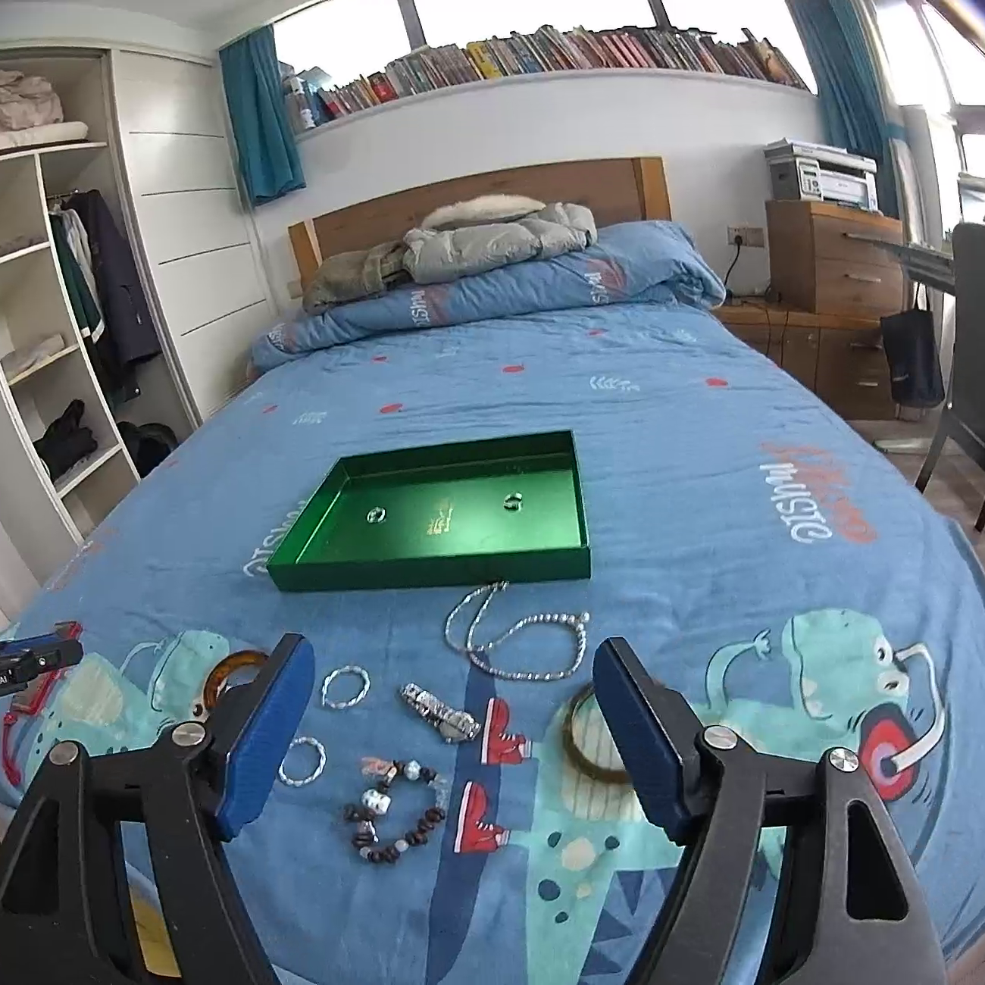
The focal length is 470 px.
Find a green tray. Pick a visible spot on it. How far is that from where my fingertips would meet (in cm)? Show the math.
Where the fingertips would meet: pixel (458, 646), depth ~ 12.9 cm
Green tray: pixel (470, 511), depth ~ 49.2 cm
Forward = object depth - fingertip depth = 49.2 - 12.9 = 36.3 cm
Right of the fingertips ~ 1.6 cm
Down from the fingertips ~ -4.3 cm
Total distance = sqrt(forward**2 + right**2 + down**2) = sqrt(36.3**2 + 1.6**2 + (-4.3)**2) = 36.6 cm
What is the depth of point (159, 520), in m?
0.668
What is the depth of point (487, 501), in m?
0.502
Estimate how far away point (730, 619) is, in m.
0.302
